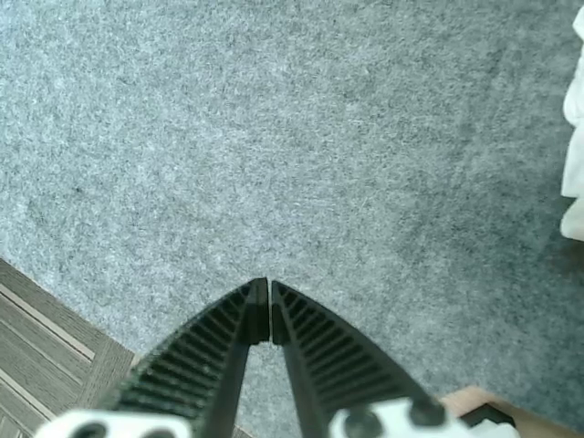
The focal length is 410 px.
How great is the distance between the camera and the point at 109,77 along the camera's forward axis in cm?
28.2

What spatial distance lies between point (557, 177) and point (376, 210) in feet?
0.274

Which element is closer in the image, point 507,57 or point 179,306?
point 507,57

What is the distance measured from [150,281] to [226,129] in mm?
110

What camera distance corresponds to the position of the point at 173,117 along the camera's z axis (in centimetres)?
26.4

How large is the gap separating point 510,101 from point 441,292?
0.322 feet

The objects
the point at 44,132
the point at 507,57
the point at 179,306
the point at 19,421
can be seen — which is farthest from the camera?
the point at 19,421

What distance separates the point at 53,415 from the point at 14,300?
1.164 feet

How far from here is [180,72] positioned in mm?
262

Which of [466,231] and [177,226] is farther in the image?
[177,226]

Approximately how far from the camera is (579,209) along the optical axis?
179mm

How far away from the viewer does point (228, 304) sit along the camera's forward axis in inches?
4.67

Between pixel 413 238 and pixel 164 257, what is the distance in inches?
6.06

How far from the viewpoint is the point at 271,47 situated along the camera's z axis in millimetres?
241

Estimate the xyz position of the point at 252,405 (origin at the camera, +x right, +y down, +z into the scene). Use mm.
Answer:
(-22, 109, 242)

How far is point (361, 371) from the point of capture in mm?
90

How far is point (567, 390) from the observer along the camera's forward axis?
187mm

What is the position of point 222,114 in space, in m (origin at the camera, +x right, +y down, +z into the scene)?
(-0.042, -0.065, 0.251)

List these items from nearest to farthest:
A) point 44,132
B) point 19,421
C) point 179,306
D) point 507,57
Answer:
point 507,57 < point 179,306 < point 44,132 < point 19,421

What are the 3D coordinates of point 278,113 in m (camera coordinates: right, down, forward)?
(-0.007, -0.062, 0.239)

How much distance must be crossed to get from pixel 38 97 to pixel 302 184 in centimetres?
21.6

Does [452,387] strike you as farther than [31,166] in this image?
No

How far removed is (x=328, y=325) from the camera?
108 mm
